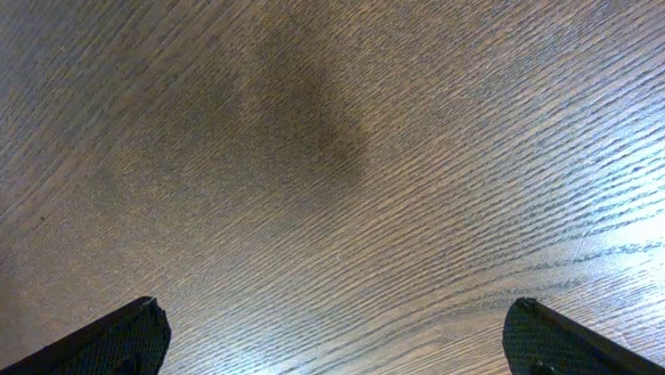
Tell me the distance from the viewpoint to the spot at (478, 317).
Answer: 16.8 cm
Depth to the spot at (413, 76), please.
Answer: 14.3 cm
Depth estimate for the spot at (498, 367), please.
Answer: 17.4 cm
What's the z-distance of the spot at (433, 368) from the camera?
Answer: 18.2 cm
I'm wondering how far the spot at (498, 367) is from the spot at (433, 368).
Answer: 3.0 cm
